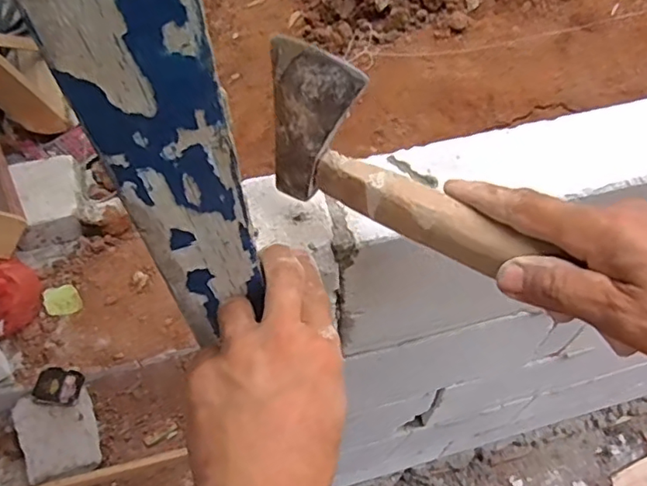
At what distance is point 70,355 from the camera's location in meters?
1.346

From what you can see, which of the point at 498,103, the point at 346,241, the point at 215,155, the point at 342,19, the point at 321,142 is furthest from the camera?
the point at 342,19

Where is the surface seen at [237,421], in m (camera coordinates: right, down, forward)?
(-0.042, 0.088, 0.276)

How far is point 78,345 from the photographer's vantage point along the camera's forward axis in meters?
1.364

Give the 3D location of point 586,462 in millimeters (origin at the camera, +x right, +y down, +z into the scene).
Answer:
(652, 542, 1331)

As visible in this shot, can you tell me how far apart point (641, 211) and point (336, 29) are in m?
1.393

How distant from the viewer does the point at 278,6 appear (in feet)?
5.881

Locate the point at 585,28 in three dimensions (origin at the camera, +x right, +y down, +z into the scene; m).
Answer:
(0.555, -0.450, 1.225)

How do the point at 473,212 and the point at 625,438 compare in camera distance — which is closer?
the point at 473,212

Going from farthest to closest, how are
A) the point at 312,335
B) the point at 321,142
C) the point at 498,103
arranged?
the point at 498,103, the point at 321,142, the point at 312,335

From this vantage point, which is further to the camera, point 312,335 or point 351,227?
point 351,227

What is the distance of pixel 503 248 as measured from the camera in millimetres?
308

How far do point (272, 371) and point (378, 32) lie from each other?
4.432 feet

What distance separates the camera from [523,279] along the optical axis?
0.965ft

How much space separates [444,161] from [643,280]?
19.9 centimetres

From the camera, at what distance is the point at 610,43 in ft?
3.842

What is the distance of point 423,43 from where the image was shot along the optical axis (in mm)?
1424

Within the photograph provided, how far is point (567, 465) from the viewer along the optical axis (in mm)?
1324

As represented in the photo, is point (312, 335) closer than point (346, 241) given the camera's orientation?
Yes

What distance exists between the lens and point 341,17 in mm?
1585

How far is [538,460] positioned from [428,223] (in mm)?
1232

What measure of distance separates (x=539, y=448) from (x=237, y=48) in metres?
1.408

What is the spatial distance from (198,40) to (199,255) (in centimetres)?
12.4
